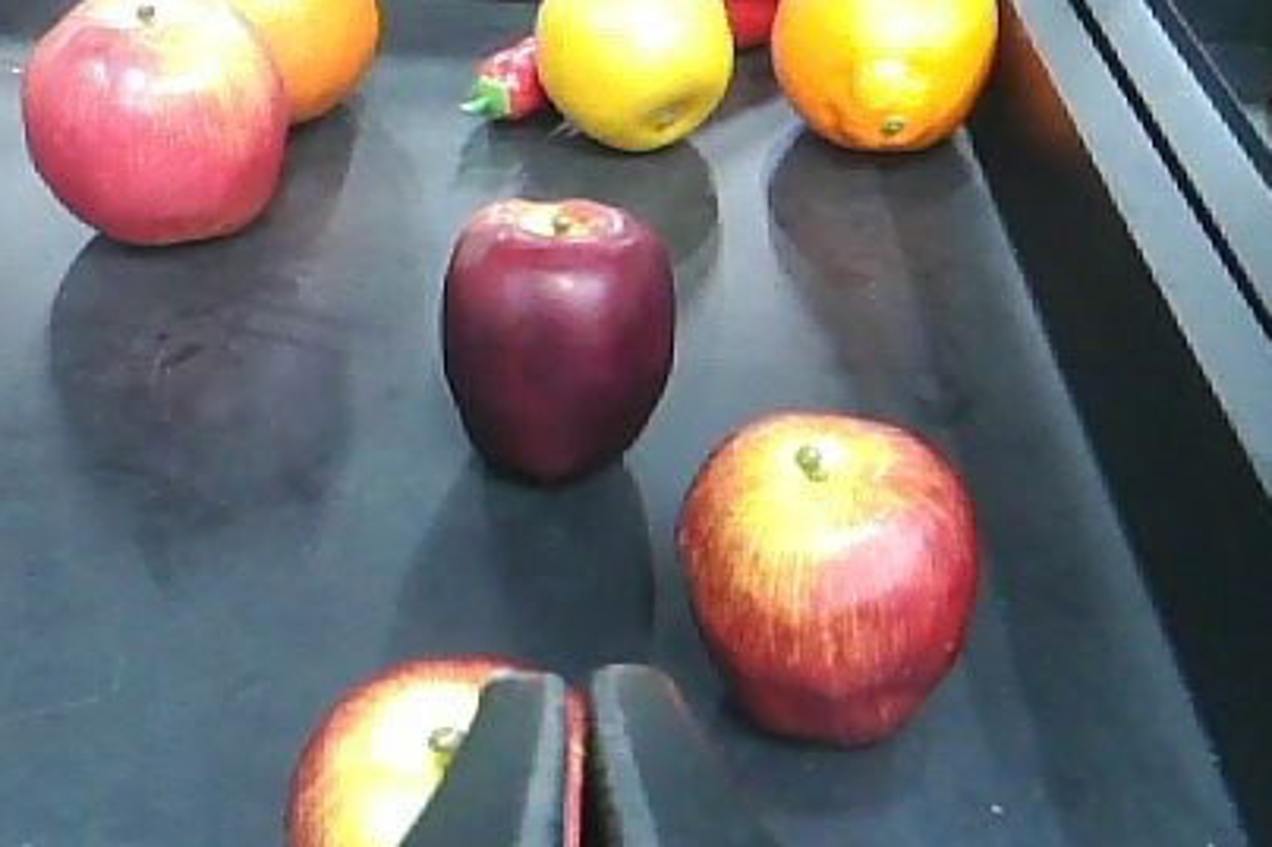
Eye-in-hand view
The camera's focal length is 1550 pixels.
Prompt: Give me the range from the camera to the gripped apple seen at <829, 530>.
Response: 0.371 m

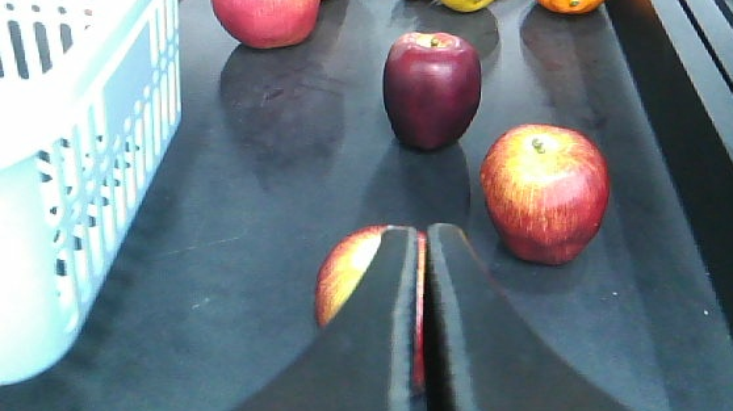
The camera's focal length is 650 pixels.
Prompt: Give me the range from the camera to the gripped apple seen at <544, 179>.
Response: 0.365 m

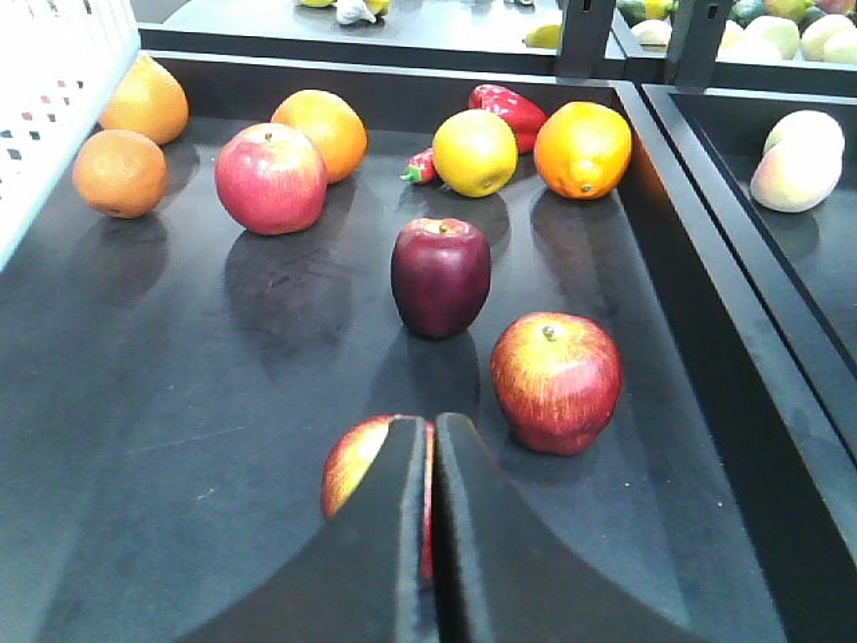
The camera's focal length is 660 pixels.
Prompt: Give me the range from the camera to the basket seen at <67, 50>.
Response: 0.412 m

